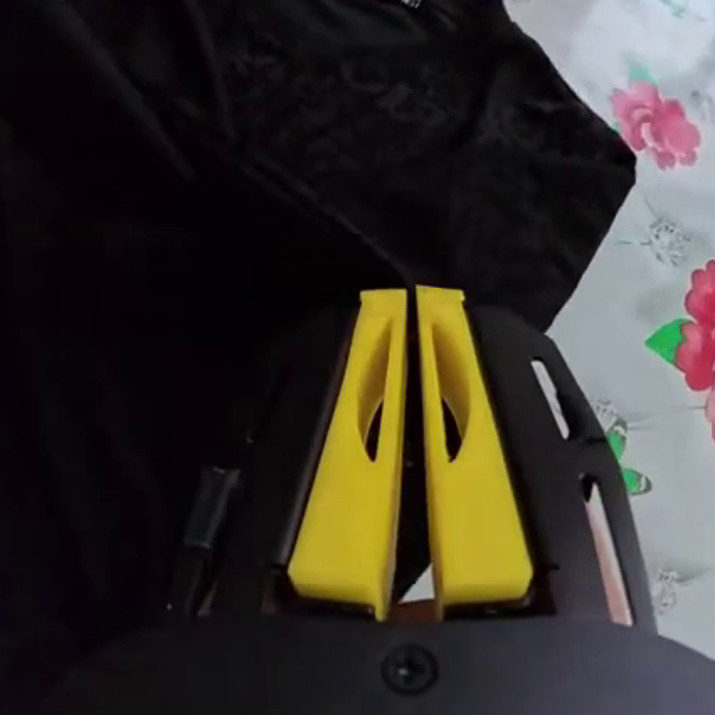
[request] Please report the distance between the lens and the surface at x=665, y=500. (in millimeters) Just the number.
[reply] 348
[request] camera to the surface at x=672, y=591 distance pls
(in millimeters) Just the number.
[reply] 339
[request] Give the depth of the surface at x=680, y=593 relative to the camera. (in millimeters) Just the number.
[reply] 339
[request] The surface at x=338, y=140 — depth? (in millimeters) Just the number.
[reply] 379
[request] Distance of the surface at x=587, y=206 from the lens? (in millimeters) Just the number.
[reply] 367
